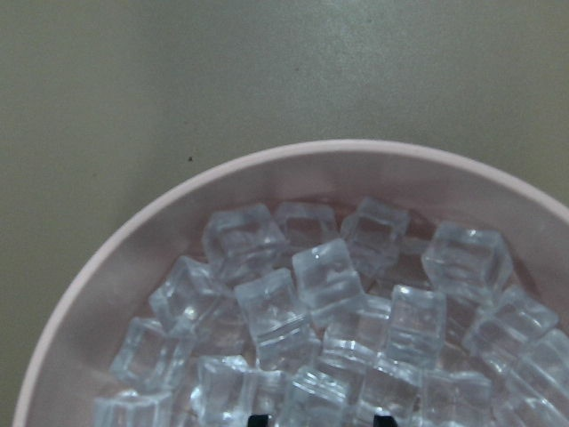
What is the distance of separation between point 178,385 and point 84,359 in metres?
0.041

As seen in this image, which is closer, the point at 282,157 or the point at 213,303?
the point at 282,157

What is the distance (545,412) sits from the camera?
0.462 feet

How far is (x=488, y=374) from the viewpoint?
15.4cm

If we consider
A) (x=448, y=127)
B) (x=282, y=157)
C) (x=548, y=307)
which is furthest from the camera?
(x=448, y=127)

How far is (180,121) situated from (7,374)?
0.169 m

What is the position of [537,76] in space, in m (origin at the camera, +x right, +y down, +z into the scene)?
(0.129, -0.069, 0.209)

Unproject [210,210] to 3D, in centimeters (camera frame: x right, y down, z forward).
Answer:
(-2.5, -0.1, 13.9)

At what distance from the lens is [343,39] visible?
0.218 metres

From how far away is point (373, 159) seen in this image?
122 millimetres

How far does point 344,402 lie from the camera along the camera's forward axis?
0.541ft

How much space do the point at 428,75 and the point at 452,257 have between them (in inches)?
4.30

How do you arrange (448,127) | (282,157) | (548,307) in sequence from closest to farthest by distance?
(282,157) < (548,307) < (448,127)

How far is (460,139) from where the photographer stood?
8.30 inches

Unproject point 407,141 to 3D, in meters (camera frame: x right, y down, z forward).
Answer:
(0.063, -0.036, 0.213)

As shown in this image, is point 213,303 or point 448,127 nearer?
point 213,303

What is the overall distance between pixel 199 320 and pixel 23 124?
0.161m

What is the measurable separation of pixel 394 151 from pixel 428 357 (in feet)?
0.289

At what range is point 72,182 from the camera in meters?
0.227

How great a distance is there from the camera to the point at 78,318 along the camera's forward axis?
12.9cm

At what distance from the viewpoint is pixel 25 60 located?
0.764 feet

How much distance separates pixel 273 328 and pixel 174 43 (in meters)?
0.164

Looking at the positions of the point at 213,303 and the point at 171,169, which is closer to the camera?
the point at 213,303
